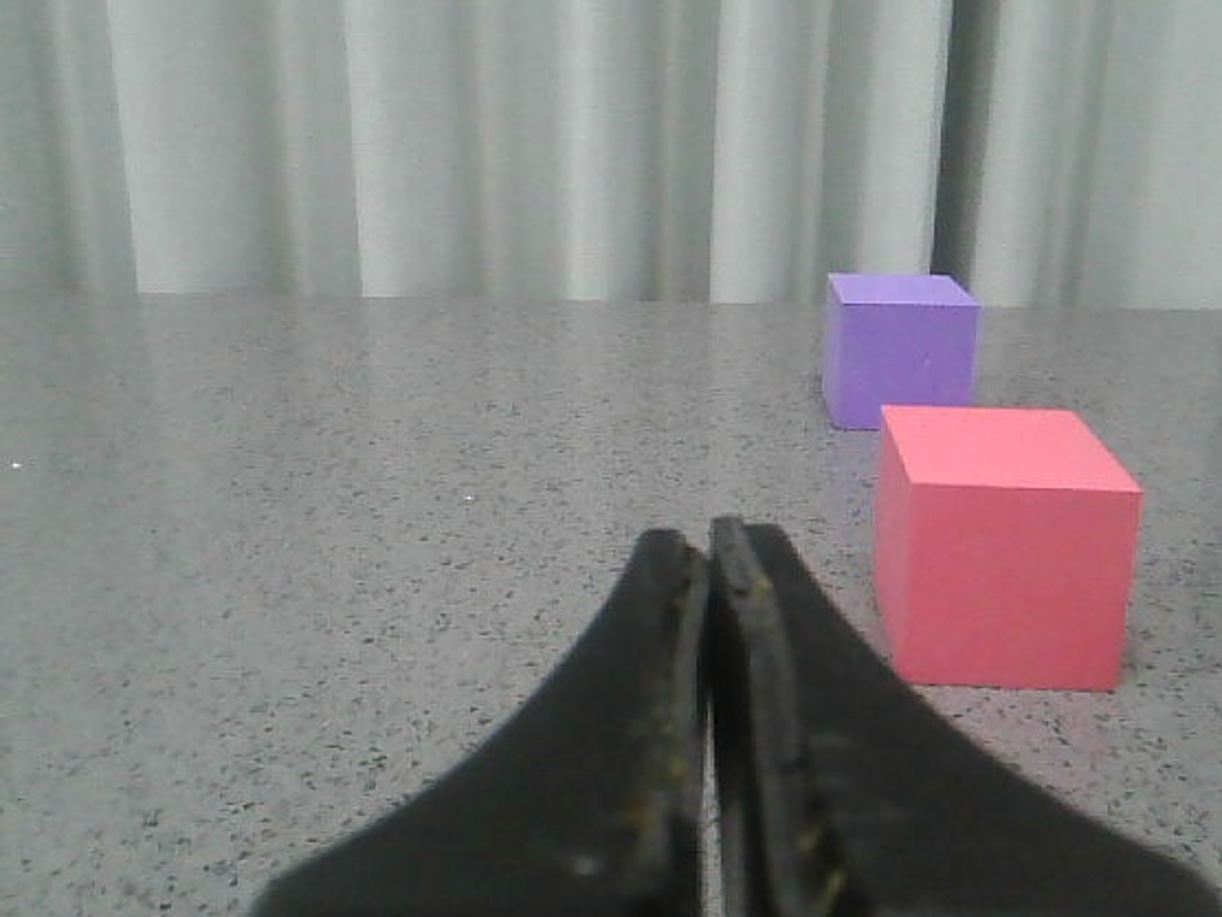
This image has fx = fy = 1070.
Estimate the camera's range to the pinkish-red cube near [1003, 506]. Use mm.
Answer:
282mm
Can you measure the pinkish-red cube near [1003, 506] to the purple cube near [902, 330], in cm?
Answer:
19.9cm
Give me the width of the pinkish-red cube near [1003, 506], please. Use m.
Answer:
0.073m
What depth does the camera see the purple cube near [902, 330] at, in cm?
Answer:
47.4cm
